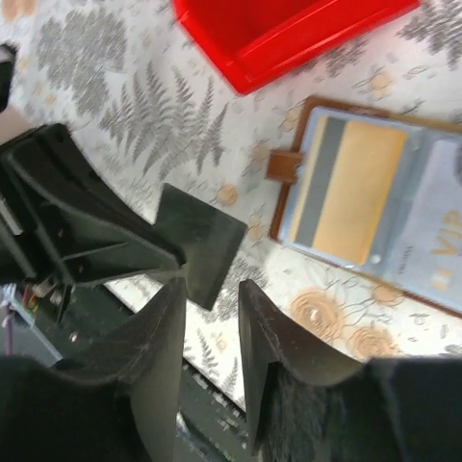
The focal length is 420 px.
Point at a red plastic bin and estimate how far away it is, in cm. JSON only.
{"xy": [244, 29], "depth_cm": 29.1}
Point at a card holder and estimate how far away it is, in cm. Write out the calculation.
Location: (387, 211)
Opposite edges: (382, 279), (446, 123)
Size in pixels = sqrt((446 - 382)**2 + (279 - 123)**2) = 169 px
True size ~ 9.7 cm
Depth = focal length * true size / size in pixels = 420 * 9.7 / 169 = 24.1 cm
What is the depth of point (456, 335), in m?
0.24
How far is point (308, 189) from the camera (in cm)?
27.5
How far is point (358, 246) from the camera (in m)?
0.26
